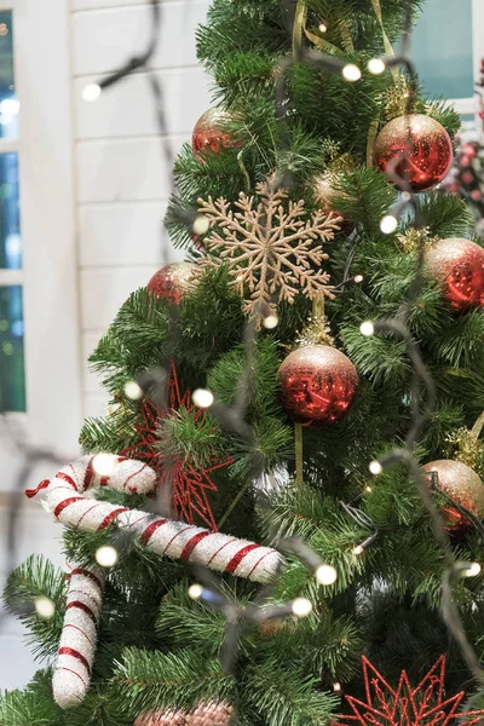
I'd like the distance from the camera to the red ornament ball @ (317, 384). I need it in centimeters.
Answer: 131.4 centimeters.
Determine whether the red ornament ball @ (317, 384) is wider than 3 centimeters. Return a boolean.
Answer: True
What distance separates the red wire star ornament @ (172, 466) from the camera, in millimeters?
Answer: 1356 millimeters.
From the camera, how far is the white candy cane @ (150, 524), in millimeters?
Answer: 1358 millimeters.
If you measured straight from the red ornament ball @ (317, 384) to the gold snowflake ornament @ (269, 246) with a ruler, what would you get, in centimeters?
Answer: 14.9 centimeters.
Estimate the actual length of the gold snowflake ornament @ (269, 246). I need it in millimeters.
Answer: 159 millimeters.
